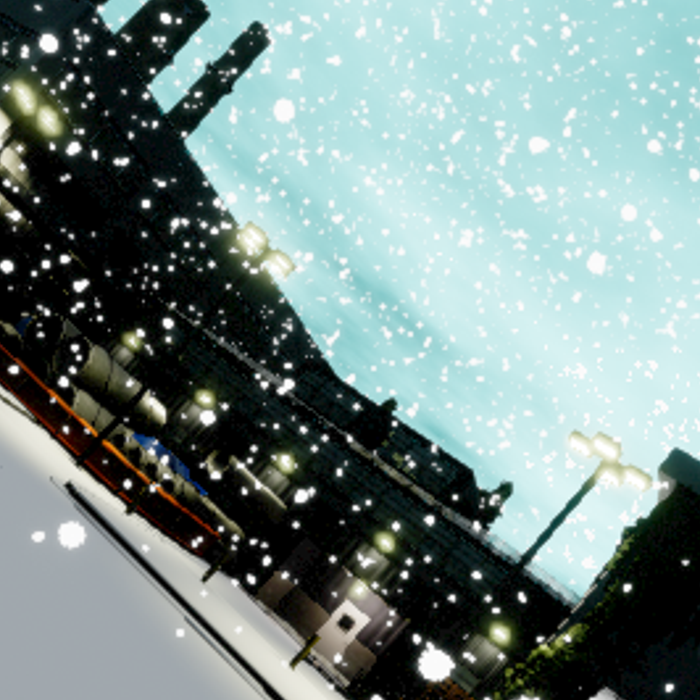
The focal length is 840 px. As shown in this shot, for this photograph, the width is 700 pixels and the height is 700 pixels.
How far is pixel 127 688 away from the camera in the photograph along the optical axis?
33.8 feet

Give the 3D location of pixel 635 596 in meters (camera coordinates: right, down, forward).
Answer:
(6.88, 5.97, 19.64)

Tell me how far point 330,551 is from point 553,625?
9.47m

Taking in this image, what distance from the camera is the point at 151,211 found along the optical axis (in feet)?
159

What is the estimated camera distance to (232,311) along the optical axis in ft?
184

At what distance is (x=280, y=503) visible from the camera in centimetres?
3487

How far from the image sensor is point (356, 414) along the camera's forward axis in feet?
133

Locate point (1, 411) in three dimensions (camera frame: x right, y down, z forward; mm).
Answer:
(-11272, 2130, 27118)

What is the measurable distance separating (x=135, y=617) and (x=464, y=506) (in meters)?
25.4

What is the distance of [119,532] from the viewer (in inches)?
806

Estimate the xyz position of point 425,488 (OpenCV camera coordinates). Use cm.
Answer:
(331, 631, 3715)

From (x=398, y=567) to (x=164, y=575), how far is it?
1459 centimetres

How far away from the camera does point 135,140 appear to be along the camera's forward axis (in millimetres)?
45816

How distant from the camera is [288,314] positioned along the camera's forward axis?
59.9 metres

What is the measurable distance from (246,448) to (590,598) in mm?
20630

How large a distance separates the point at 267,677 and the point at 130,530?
23.2 ft

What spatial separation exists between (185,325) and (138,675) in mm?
32552

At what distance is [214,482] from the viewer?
122 feet
